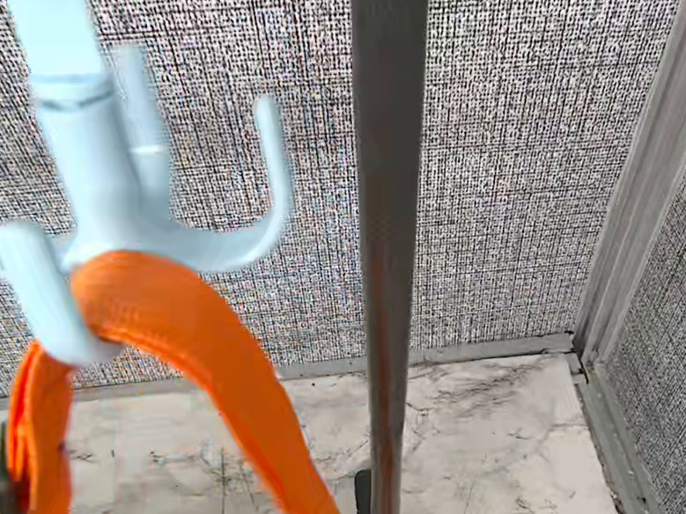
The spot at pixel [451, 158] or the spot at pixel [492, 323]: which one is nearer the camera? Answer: spot at pixel [451, 158]
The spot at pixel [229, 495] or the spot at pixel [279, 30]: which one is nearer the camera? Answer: spot at pixel [279, 30]
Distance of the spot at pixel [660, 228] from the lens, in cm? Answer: 54.5
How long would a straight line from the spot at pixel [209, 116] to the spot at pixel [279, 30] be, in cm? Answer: 9.0
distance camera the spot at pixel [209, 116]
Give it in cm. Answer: 50.6
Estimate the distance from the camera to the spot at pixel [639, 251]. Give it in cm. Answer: 56.9
